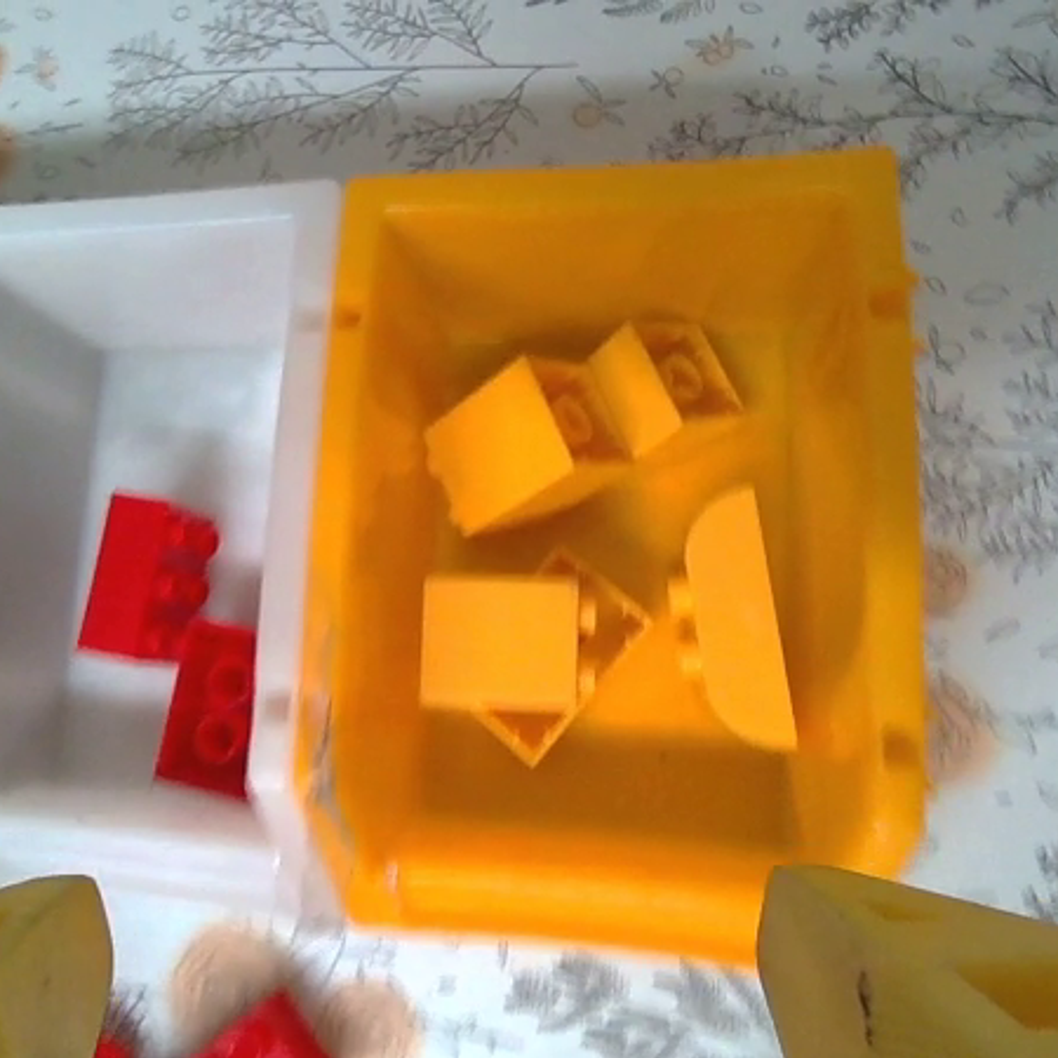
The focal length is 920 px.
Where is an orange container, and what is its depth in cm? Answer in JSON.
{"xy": [643, 835], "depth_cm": 24.6}
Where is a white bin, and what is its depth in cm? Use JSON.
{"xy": [99, 346], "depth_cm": 30.4}
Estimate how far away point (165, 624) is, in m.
0.267
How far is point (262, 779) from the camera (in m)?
0.198
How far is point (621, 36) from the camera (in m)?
0.288
